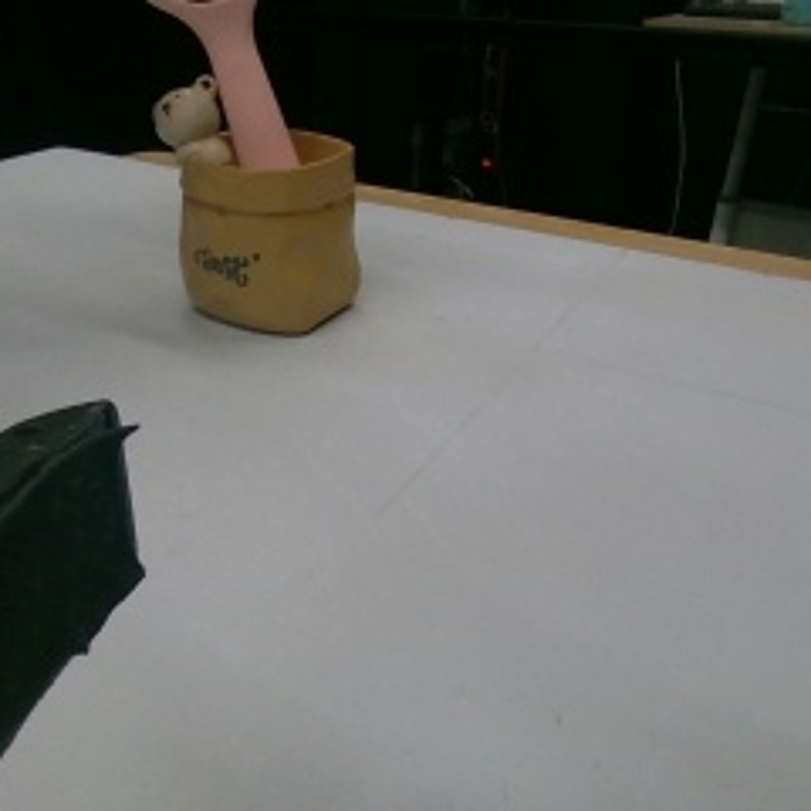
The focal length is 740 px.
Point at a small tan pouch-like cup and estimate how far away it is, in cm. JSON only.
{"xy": [268, 221], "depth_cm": 30.8}
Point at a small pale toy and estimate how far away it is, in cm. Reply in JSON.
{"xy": [187, 109], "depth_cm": 30.3}
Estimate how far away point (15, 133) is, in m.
1.275
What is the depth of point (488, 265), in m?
0.417
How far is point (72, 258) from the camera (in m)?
0.421
